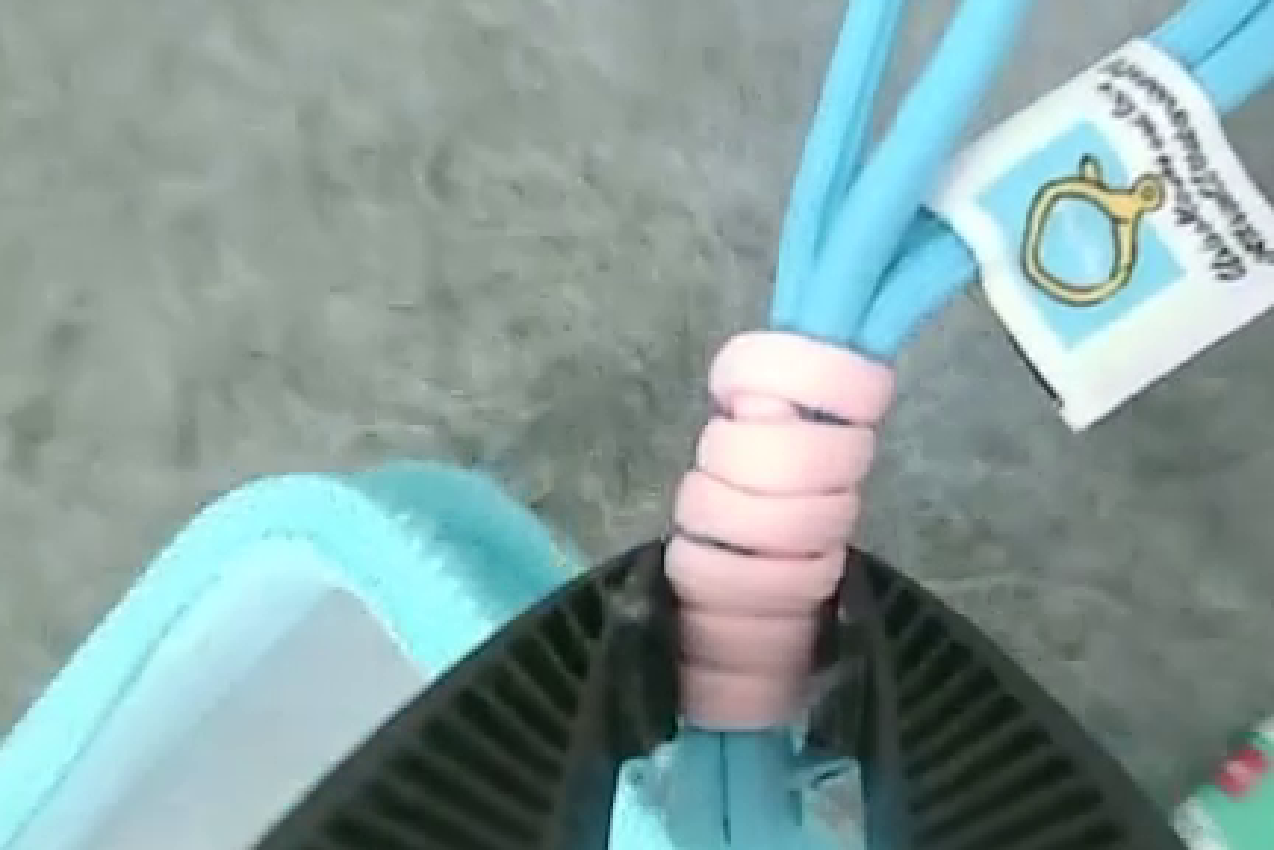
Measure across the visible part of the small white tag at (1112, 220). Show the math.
Physical size ≈ 2.8 cm
Edge pixels: (1038, 104), (1197, 352)
Apparent size = √((1197 - 1038)² + (352 - 104)²) = 295 px
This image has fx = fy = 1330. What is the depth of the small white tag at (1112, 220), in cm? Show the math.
Depth = focal length · physical size / apparent size = 1330 · 2.8 / 295 = 12.6 cm
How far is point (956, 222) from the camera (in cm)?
12.6
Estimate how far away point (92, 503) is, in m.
0.222
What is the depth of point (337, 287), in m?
0.225
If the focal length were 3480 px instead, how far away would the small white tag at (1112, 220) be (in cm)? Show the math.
Depth = focal length · physical size / apparent size = 3480 · 2.8 / 295 = 33.0 cm
